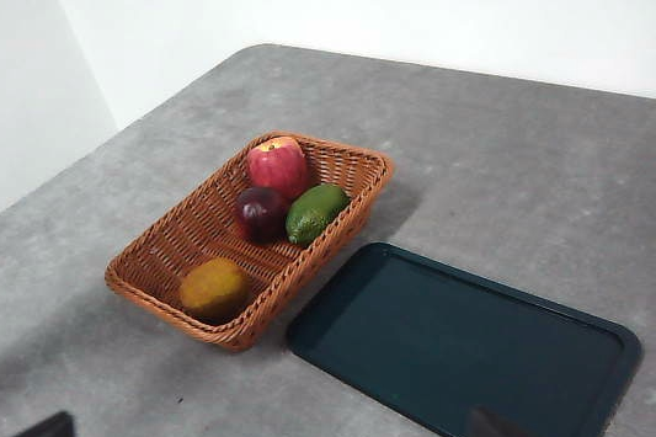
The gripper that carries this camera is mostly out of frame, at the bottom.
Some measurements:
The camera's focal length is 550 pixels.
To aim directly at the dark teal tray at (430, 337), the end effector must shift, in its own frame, down.
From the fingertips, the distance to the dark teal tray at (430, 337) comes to 0.40 m.
